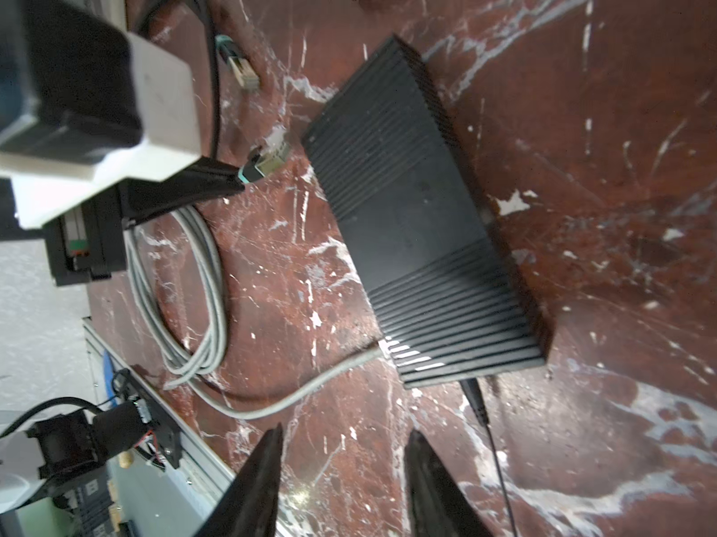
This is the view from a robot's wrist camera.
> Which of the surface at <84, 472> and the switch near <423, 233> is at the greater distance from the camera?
The farther one is the surface at <84, 472>.
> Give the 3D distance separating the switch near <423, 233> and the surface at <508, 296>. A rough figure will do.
Straight line: 4cm.
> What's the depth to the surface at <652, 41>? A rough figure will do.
Maybe 11cm.
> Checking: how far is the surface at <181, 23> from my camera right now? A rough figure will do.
25cm from the camera.
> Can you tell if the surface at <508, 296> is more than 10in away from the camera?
no
